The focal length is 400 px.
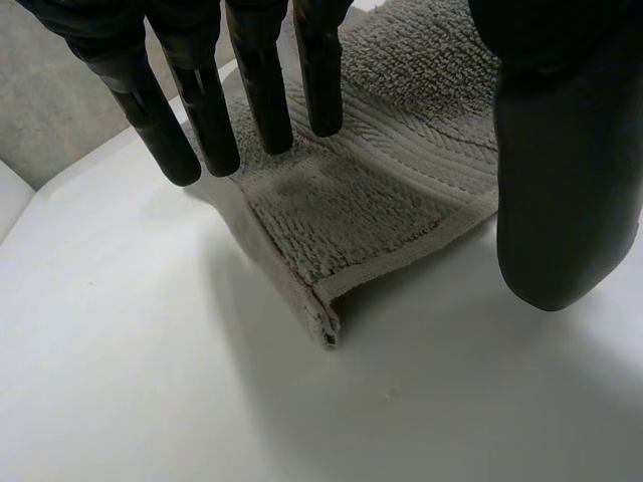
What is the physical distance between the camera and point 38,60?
56.4 cm

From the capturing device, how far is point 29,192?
60.3 cm

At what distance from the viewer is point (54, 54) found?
567 millimetres

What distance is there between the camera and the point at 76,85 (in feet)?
1.944

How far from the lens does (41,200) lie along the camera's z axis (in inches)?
21.25

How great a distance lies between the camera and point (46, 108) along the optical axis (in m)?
0.593

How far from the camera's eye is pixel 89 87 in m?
0.599

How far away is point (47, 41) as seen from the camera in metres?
0.558

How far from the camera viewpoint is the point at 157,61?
2.004ft

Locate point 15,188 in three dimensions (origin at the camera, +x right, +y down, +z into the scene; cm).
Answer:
(-45.4, -8.3, 57.7)
